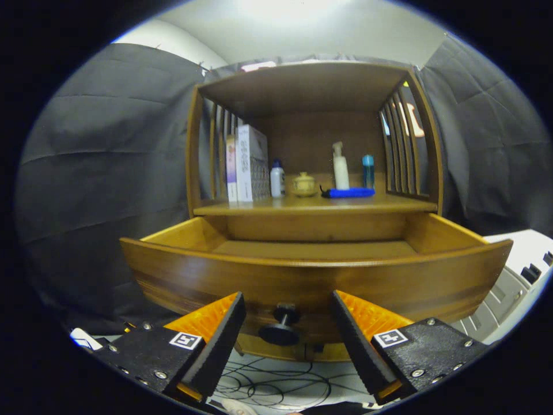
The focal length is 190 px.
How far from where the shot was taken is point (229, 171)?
0.556m

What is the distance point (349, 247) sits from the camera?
40.7cm

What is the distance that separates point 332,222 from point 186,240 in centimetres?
33.7

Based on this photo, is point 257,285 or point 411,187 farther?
point 411,187

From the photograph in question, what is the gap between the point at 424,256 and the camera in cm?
12.2

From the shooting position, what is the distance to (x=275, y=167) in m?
0.563

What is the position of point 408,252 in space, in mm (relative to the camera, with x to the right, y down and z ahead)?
(289, 112, 331)

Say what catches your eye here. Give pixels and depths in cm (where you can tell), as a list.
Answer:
- countertop (315,204): 37.2 cm
- small yellowish jar (305,184): 55.4 cm
- small blue-capped bottle (368,170): 52.6 cm
- dark round knob (281,326)
- white pump bottle (339,167): 55.9 cm

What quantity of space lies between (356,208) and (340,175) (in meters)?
0.274

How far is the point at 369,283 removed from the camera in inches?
5.27

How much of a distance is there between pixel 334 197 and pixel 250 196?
0.228 meters

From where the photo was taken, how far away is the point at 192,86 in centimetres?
101.8

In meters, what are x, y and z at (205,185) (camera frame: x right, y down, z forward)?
(-0.374, -0.132, 0.939)

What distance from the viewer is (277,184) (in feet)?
1.841

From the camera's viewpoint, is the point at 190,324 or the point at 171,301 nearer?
the point at 190,324

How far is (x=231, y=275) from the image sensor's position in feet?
0.544

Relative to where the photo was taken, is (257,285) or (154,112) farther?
(154,112)

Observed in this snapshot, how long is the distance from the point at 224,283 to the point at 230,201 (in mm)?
416
